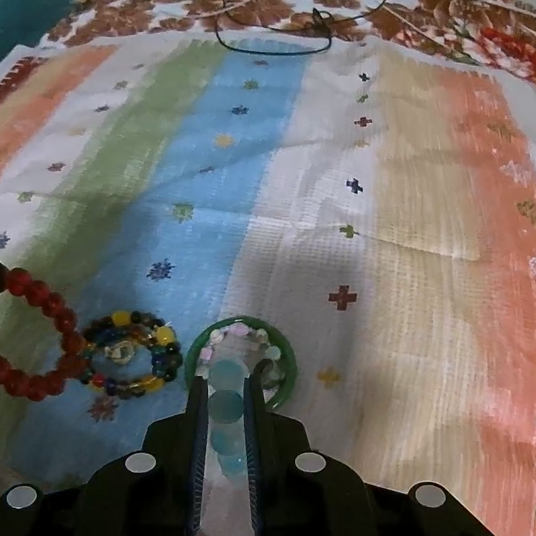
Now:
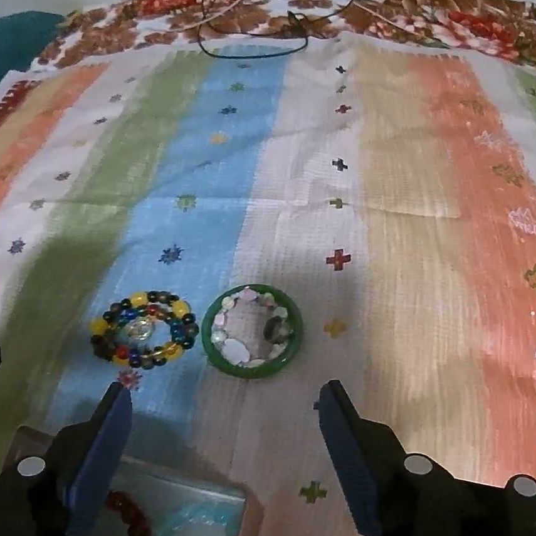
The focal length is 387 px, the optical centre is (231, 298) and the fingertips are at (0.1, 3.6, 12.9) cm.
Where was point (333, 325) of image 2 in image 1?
[327, 374]
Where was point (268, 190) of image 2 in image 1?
[273, 207]
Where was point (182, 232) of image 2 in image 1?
[174, 246]
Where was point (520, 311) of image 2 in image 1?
[528, 371]
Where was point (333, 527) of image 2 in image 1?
out of view
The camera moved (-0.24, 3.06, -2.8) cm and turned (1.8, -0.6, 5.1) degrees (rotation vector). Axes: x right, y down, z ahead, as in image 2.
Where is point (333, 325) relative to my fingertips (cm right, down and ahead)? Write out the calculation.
Same point in image 1: (327, 374)
Lens distortion: small
Corrected for the turn = (327, 374) rotated by (-1.8, 0.6, -5.1) degrees = (339, 378)
Disparity in y = 378 - 325 = 53 px
Pixels from centre = 378 - 298 = 80 px
Depth = (focal length * move down - pixels from centre * move ahead) / disparity = (387 * 3.06 - 80 * (-2.8)) / 53 = (1184.22 - (-224)) / 53 = 1408.22 / 53 = 26.6 cm
Right of the camera: about 7.2 cm
Down from the camera: about 1.9 cm
Offset = (right, down, depth) - fingertips = (7.2, 1.9, 26.6) - (0.1, 3.6, 12.9) = (7.1, -1.7, 13.7) cm
Is that point where the fingertips would close? no
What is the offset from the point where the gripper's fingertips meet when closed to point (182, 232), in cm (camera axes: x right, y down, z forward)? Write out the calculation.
Same point in image 1: (174, 246)
Lens distortion: small
Corrected for the turn = (174, 246) rotated by (-1.8, 0.6, -5.1) degrees = (174, 263)
Disparity in y = 263 - 232 = 31 px
Pixels from centre = 263 - 298 = -35 px
Depth = (focal length * move down - pixels from centre * move ahead) / disparity = (387 * 3.06 - (-35) * (-2.8)) / 31 = (1184.22 - 98) / 31 = 1086.22 / 31 = 35.0 cm
Right of the camera = (x - centre x) * depth / focal length = (182 - 231) * 35.0 / 387 = -4.4 cm
Down from the camera = (y - centre y) * depth / focal length = (232 - 298) * 35.0 / 387 = -6.0 cm
Offset = (right, down, depth) - fingertips = (-4.4, -6.0, 35.0) - (0.1, 3.6, 12.9) = (-4.5, -9.6, 22.1) cm
Is that point where the fingertips would close? no
